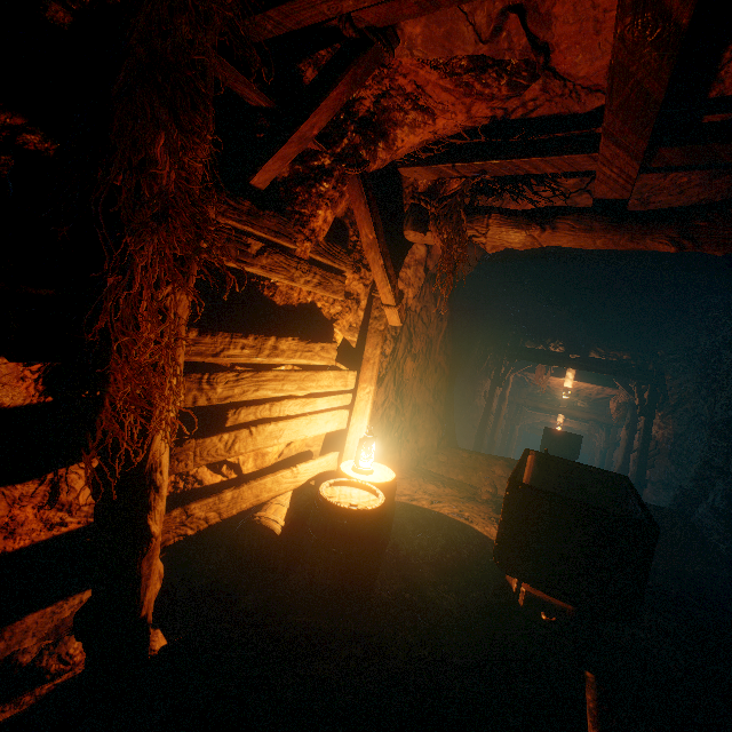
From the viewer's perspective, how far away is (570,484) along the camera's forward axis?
4086 millimetres

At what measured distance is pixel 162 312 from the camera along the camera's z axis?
1929mm

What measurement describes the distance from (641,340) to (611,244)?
872 centimetres

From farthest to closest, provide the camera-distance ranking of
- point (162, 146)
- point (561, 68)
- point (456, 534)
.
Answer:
point (456, 534) > point (561, 68) > point (162, 146)

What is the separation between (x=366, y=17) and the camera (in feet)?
6.74

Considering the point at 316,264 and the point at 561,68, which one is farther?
the point at 316,264

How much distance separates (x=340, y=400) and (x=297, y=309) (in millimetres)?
1260

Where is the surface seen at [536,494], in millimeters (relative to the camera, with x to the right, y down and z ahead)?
(1378, 1037, 2949)

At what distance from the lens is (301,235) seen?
314 centimetres

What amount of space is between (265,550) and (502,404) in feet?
41.3

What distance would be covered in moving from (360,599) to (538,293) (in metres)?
8.61

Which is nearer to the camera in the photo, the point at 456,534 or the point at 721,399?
the point at 456,534

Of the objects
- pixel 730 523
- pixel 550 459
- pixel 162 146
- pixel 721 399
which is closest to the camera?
pixel 162 146

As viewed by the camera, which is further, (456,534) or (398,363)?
(398,363)

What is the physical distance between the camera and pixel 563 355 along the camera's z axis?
11.9 meters

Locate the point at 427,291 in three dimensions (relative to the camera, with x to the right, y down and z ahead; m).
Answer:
(1.10, -1.34, 6.55)

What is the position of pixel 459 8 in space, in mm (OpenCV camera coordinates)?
(519, -1991, 2039)

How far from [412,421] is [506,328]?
19.4 ft

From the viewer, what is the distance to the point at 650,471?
11078mm

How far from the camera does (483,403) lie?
1356 centimetres

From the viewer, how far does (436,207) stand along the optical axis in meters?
3.90

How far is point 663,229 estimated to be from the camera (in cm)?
305

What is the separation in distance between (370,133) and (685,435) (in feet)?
33.9
